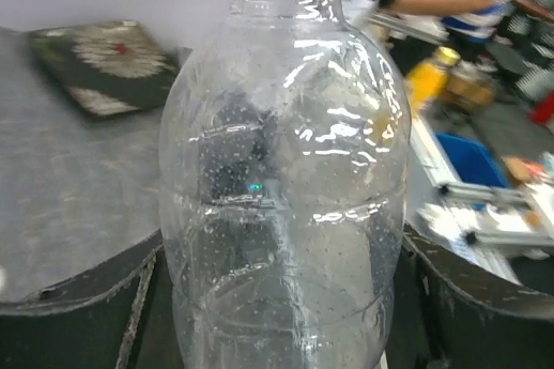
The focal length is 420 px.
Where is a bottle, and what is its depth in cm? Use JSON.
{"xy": [285, 128], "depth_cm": 7.5}
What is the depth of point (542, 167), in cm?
252.5
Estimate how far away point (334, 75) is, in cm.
8.0
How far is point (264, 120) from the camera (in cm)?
7.6
